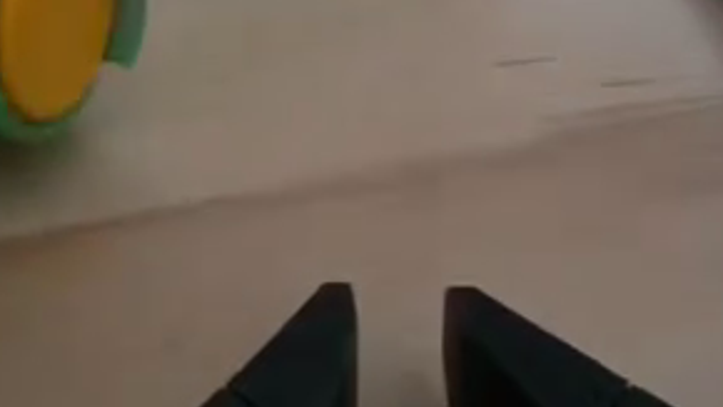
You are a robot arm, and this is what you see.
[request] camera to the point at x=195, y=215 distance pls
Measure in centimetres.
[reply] 12.4 centimetres
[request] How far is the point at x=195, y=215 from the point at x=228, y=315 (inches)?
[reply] 0.7 inches
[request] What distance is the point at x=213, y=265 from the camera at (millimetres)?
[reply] 120 millimetres
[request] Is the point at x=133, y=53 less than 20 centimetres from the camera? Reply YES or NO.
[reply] YES
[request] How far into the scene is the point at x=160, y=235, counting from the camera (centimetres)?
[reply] 12.1 centimetres
